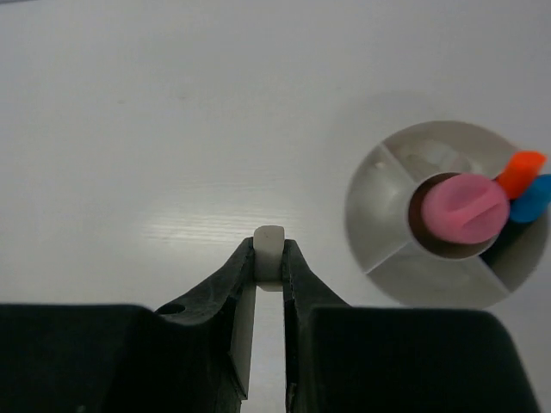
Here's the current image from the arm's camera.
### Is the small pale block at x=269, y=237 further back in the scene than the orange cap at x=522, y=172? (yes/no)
no

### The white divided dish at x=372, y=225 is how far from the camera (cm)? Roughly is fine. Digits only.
27

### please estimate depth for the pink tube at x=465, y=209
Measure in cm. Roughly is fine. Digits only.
19

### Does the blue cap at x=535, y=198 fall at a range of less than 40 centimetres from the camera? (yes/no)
yes

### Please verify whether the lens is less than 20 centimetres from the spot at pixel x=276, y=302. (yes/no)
no

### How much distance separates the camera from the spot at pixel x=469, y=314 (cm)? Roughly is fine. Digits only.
3

